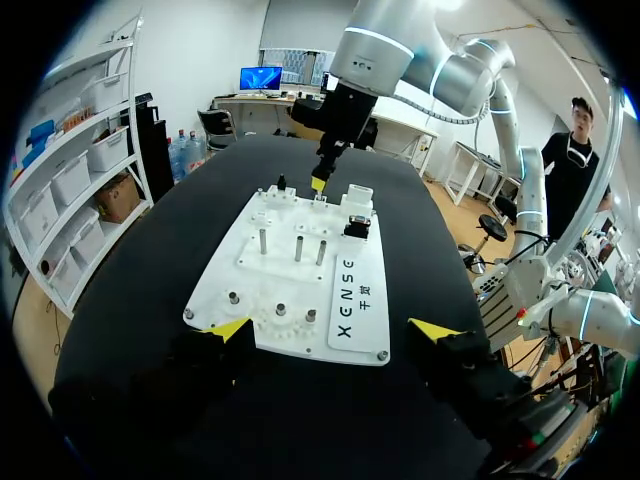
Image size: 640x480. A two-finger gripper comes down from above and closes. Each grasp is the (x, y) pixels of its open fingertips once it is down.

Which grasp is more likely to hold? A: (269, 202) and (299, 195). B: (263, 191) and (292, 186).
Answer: B

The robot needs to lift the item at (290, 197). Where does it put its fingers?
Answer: [[263, 188], [300, 193]]

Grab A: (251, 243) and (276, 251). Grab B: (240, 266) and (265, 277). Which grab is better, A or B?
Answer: A

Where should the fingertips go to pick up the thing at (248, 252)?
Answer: [[237, 241], [271, 250]]

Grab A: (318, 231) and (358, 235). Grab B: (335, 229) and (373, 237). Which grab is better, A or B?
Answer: B

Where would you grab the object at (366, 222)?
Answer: [[335, 231], [373, 234]]

